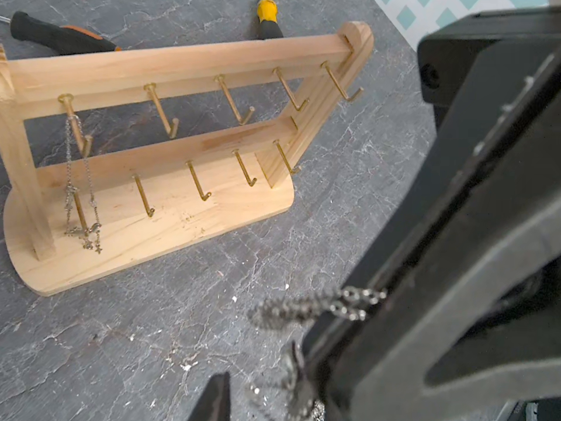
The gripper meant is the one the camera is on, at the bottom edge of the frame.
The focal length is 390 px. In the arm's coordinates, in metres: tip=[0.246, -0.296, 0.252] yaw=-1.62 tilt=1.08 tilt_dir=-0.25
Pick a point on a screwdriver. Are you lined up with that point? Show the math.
Screwdriver: pixel (67, 39)
Where the gripper would land if it went straight down: (277, 400)
Error right in the picture ≈ -0.136 m
Error up in the picture ≈ 0.294 m
Picture right, in the arm's axes = (cos(yaw), sin(yaw)) = (cos(-1.62), sin(-1.62)) = (-0.049, -0.999)
Picture up, in the arm's axes = (-sin(yaw), cos(yaw)) = (0.999, -0.049)
Move = error right * picture right + error up * picture up = -0.136 * (-0.049, -0.999) + 0.294 * (0.999, -0.049) = (0.300, 0.121) m
New position = tip + move = (0.246, -0.296) + (0.300, 0.121) = (0.546, -0.175) m
Length of the move = sqrt(0.300^2 + 0.121^2) = 0.323 m
Lined up (within 0.02 m)? 0.323 >= 0.02, so no
